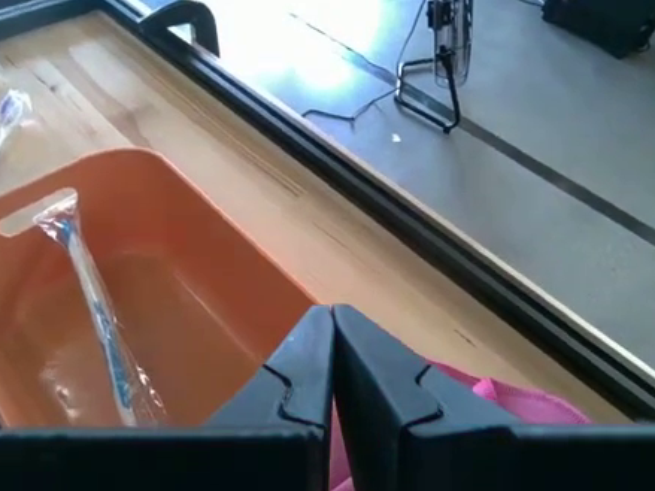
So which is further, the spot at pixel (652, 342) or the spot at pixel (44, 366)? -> The spot at pixel (652, 342)
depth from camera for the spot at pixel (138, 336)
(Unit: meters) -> 0.29 m
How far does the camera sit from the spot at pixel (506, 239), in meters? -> 1.54 m
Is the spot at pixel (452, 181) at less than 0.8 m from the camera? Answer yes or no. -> No
